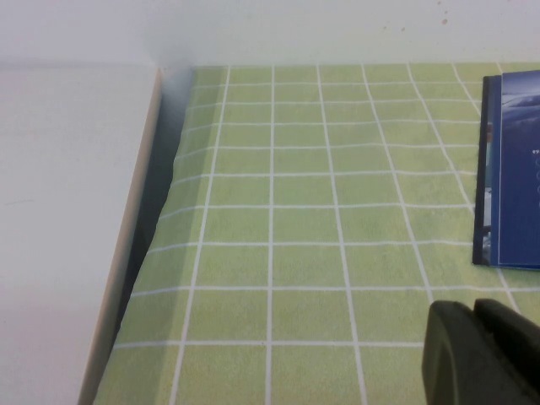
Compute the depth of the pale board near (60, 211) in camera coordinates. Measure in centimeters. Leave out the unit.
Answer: 38.8
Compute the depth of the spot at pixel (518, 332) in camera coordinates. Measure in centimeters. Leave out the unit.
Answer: 9.4
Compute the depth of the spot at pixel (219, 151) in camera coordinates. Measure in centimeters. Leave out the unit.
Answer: 45.6
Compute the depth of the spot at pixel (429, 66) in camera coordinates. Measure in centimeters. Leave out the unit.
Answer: 58.7
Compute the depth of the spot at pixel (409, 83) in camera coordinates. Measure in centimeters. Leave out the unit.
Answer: 55.4
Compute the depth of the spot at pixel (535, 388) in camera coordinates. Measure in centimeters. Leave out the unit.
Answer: 7.9
